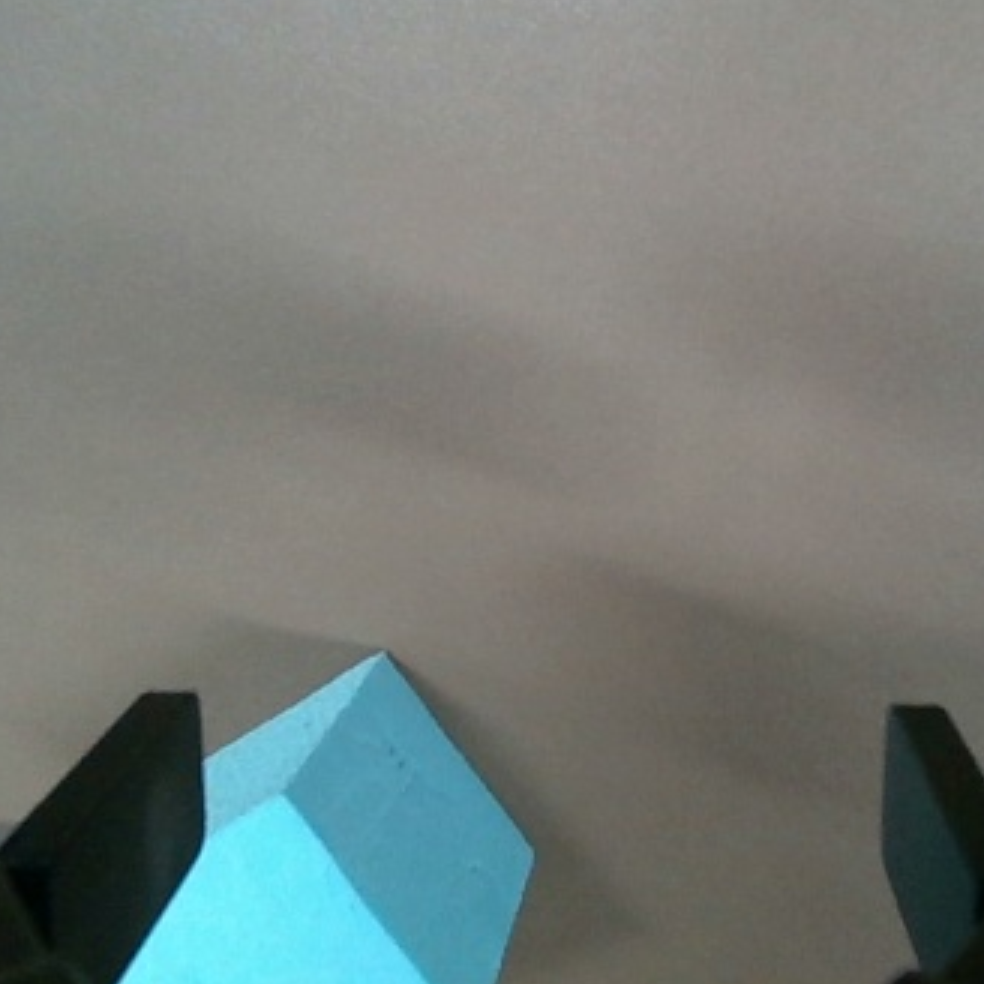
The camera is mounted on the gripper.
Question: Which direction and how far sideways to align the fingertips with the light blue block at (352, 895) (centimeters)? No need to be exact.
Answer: left: 4 centimeters

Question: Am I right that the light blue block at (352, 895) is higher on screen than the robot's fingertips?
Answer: no

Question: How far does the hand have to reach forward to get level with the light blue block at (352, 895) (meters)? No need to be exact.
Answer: 0.04 meters

